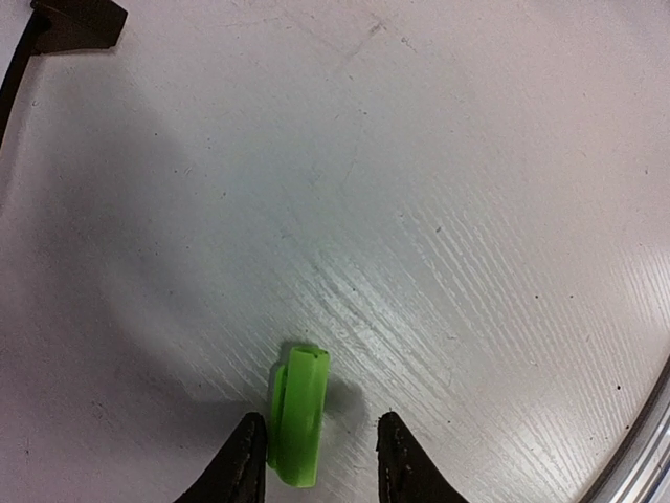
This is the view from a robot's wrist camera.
the point at x=75, y=485 z-depth (mm) = 81
the point at x=146, y=119 observed depth (mm) = 93
camera depth of the point at x=147, y=22 (mm) = 93
the point at x=565, y=206 depth value (mm) = 125
